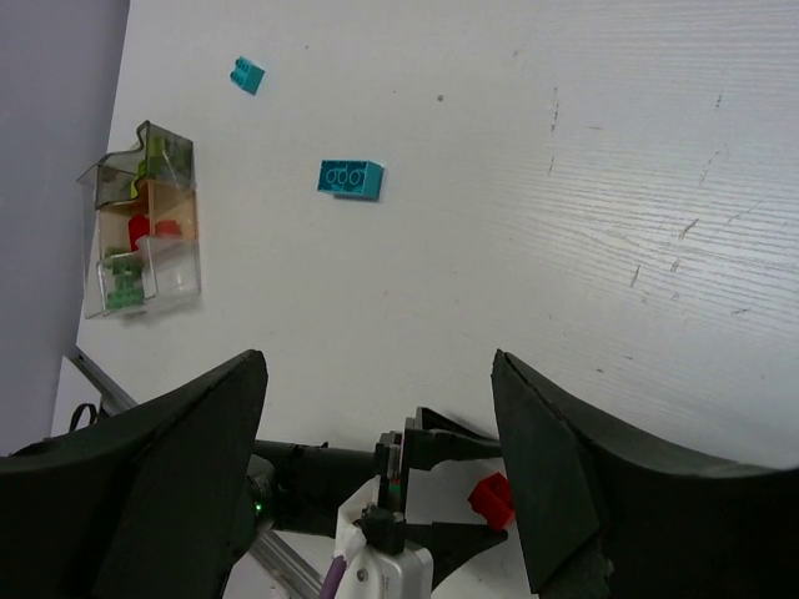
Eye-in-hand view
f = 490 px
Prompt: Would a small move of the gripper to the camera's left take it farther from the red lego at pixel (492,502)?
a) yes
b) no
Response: a) yes

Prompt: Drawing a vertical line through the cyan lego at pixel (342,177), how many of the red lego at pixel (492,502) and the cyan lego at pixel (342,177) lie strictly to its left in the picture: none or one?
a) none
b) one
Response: a) none

